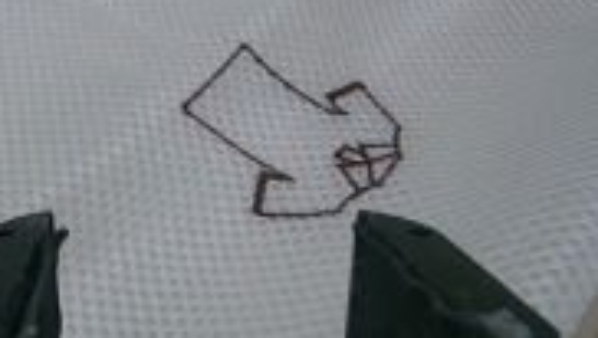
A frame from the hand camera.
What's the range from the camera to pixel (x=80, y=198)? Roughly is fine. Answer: about 19 centimeters
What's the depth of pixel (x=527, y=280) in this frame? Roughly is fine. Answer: about 21 centimeters
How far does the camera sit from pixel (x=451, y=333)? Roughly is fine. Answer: about 8 centimeters
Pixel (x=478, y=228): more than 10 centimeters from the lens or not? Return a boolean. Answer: true
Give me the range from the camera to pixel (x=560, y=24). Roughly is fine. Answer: about 28 centimeters
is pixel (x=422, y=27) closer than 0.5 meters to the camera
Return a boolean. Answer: true
